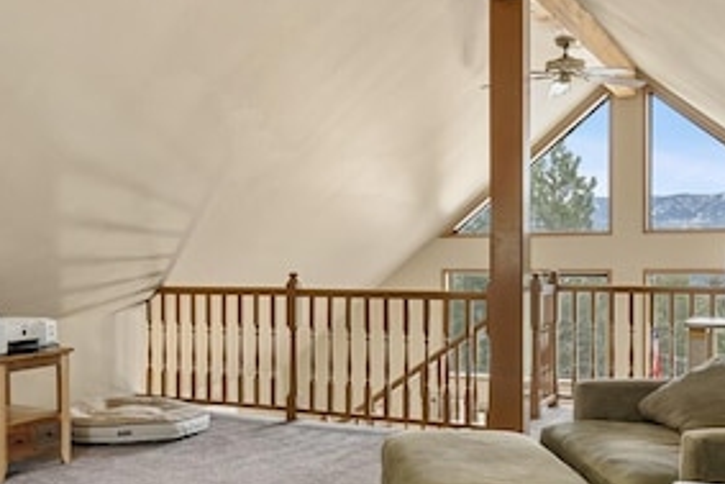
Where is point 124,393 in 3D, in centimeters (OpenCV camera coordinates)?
(-171, 108, 668)

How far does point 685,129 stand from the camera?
915cm

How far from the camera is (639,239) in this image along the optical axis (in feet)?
30.3

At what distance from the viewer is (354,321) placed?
9.71 metres

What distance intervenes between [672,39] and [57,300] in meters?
3.82

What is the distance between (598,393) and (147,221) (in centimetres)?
301

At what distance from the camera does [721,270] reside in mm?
8979

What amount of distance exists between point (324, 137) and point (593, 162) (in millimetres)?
3736

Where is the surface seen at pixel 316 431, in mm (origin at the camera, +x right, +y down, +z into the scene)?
(-290, 1185, 5875)

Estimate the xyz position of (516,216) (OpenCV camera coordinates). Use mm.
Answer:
(742, -113, 4814)

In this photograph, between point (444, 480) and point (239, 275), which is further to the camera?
point (239, 275)

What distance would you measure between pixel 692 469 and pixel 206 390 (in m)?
4.48

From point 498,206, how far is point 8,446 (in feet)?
9.01

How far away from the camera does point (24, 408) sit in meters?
5.13

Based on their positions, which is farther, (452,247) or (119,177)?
(452,247)

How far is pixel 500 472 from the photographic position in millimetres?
3033

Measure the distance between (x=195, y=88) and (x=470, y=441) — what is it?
2544 millimetres

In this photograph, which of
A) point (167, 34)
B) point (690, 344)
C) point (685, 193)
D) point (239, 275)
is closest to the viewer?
point (167, 34)

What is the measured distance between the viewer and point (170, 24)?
14.8ft

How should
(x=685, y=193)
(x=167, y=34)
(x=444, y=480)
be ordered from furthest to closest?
(x=685, y=193), (x=167, y=34), (x=444, y=480)

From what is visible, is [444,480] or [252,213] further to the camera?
[252,213]

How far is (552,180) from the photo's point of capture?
959 cm

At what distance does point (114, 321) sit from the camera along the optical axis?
6.64 metres
